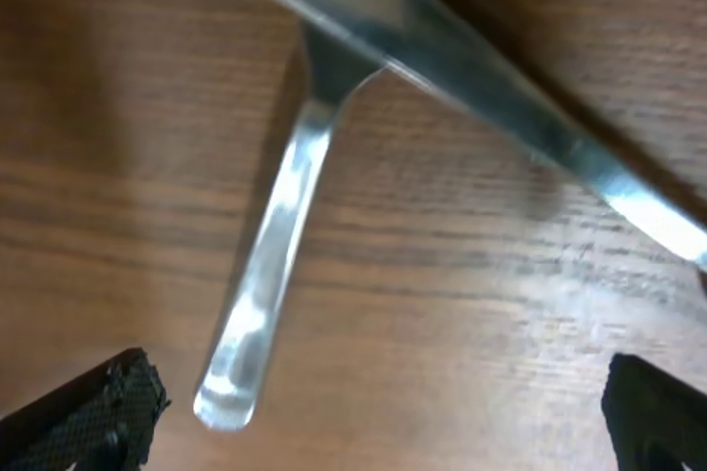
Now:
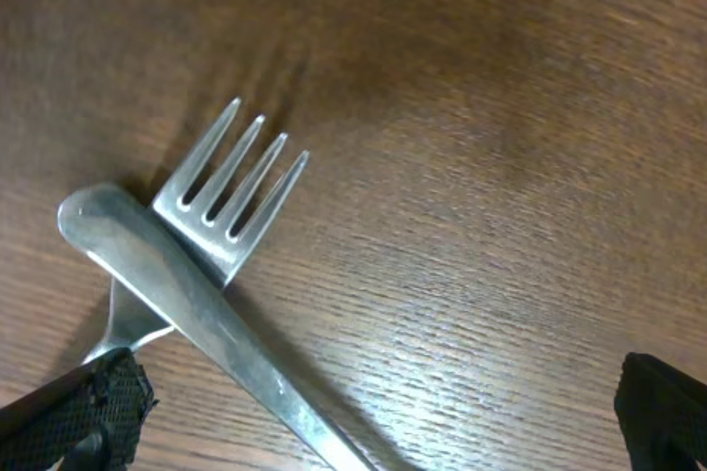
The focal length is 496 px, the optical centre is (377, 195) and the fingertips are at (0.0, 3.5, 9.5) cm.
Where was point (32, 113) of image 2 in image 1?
out of view
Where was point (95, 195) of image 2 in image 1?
out of view
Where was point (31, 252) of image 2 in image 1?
[199, 15]
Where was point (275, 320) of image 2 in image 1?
[516, 33]
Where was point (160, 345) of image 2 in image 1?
[371, 103]
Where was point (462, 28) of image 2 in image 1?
out of view
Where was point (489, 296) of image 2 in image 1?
out of view
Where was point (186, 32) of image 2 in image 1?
out of view
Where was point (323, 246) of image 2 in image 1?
out of view
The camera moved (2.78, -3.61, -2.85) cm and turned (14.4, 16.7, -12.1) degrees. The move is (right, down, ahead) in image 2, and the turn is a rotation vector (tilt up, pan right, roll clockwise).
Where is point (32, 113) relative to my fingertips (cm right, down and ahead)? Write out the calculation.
Match in image 1: out of view, so can't triangulate
Depth by eye ~ 11.4 cm
Right of the camera = (x - centre x) * depth / focal length = (32 - 377) * 11.4 / 496 = -7.9 cm
Down from the camera = (y - centre y) * depth / focal length = (113 - 195) * 11.4 / 496 = -1.9 cm
From the fingertips = (right, down, depth) - fingertips = (-7.9, -1.9, 11.4) - (0.0, 3.5, 9.5) = (-7.9, -5.4, 1.9) cm
Would closing now pinch that exact spot? no
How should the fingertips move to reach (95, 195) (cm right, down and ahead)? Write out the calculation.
Match in image 1: out of view, so can't triangulate
Depth by eye ~ 11.6 cm
Right of the camera = (x - centre x) * depth / focal length = (95 - 377) * 11.6 / 496 = -6.6 cm
Down from the camera = (y - centre y) * depth / focal length = (195 - 195) * 11.6 / 496 = 0.0 cm
From the fingertips = (right, down, depth) - fingertips = (-6.6, 0.0, 11.6) - (0.0, 3.5, 9.5) = (-6.6, -3.5, 2.1) cm
Would closing now pinch that exact spot? no
